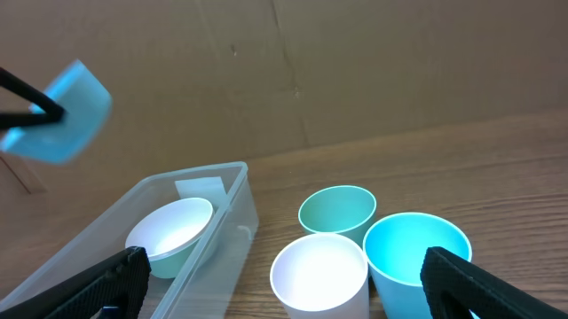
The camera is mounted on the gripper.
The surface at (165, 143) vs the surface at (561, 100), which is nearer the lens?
surface at (561, 100)

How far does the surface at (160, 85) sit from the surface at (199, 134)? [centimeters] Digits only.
13.6

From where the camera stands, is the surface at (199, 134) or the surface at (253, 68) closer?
surface at (253, 68)

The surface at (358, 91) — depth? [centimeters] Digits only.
56.9

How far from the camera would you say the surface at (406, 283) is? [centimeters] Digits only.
19.4

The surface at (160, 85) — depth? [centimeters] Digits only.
63.8

